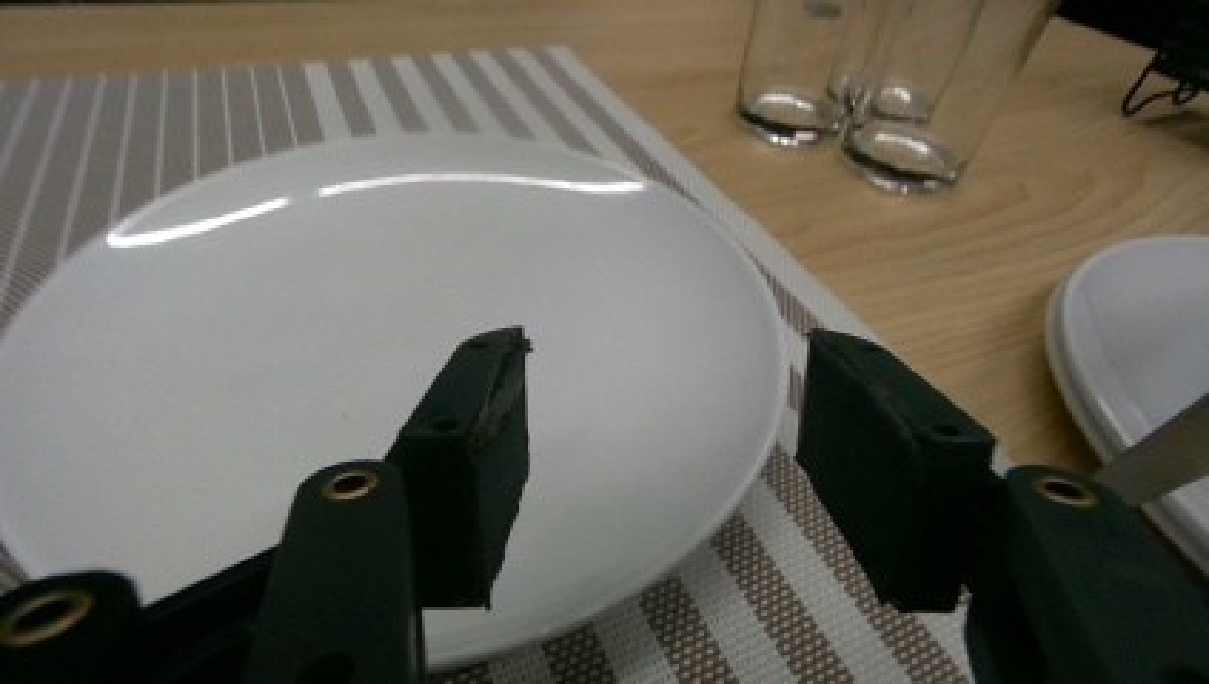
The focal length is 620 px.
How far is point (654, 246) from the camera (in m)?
0.217
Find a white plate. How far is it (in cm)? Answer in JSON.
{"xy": [229, 349], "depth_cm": 17.1}
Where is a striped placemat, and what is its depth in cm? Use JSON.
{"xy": [765, 614], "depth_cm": 13.6}
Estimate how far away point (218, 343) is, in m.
0.172
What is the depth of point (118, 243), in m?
0.181
